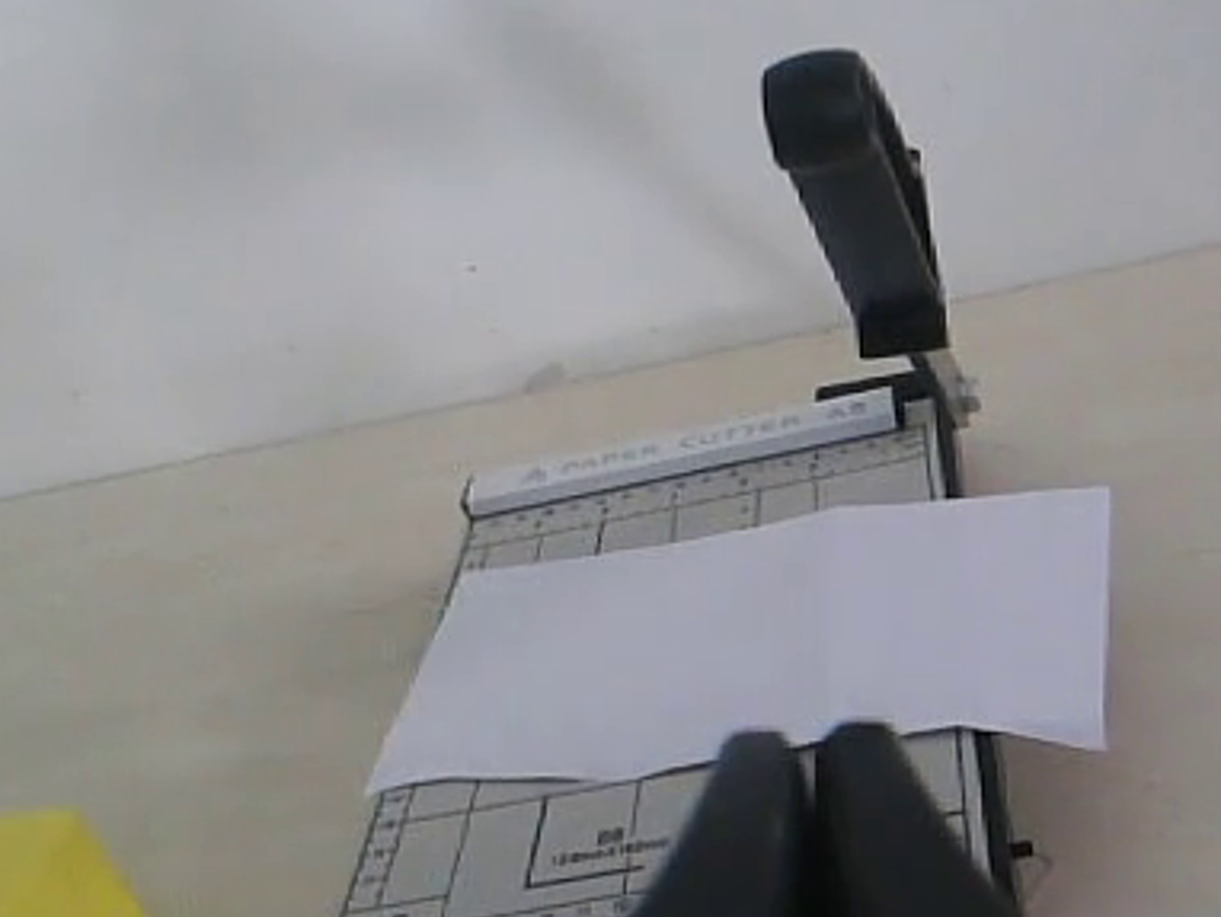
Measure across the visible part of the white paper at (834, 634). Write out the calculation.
True span ≈ 21.7 cm
Opposite edges: (424, 662), (1107, 616)
Span in pixels = √((1107 - 424)² + (662 - 616)²) = 685 px
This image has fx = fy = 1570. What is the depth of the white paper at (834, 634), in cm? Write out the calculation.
Distance from the camera = focal length · true span / span in pixels = 1570 · 21.7 / 685 = 49.7 cm
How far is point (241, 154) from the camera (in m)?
0.67
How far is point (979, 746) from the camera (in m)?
0.42
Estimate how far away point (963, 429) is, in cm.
60.9
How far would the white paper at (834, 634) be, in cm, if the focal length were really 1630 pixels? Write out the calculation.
Distance from the camera = focal length · true span / span in pixels = 1630 · 21.7 / 685 = 51.6 cm
